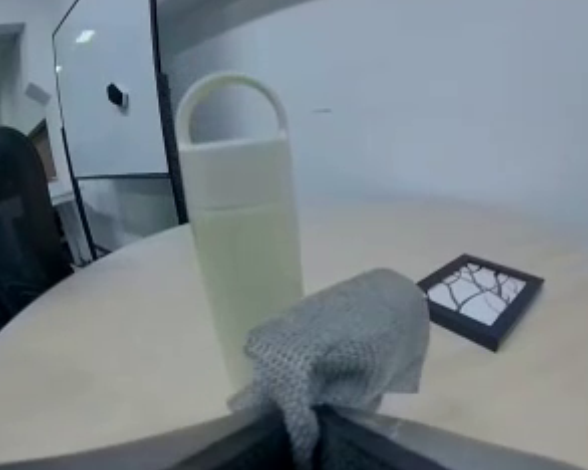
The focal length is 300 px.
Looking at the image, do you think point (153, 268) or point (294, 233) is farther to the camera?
point (153, 268)

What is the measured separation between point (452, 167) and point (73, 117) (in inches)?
72.37

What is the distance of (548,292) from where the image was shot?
0.288 meters

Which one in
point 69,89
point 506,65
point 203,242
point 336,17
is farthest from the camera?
point 69,89

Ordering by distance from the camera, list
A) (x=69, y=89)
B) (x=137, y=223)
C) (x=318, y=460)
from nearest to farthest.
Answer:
(x=318, y=460), (x=69, y=89), (x=137, y=223)

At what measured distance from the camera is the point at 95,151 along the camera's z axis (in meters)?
1.333

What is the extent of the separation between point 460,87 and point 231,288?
0.760 meters

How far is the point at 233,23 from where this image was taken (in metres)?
0.980

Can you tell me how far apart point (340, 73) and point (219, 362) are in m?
0.840

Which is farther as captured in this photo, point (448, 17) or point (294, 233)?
point (448, 17)

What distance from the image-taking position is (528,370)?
0.633 ft

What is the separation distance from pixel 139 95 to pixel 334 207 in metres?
0.809

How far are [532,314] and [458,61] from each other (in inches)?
25.10

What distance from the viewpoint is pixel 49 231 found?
441 millimetres

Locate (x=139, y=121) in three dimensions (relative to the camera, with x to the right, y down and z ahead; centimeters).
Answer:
(-55.7, -41.5, 99.9)

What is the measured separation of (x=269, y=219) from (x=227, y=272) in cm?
3.6

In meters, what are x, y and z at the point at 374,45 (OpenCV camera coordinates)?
(0.213, -0.516, 0.734)

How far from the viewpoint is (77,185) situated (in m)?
1.702

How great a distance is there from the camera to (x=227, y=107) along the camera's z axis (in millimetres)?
1129

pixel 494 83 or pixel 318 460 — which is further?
pixel 494 83

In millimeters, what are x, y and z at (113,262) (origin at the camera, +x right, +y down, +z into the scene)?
(-329, 46, 502)

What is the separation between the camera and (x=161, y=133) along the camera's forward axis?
3.066 feet

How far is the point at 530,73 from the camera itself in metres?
0.529
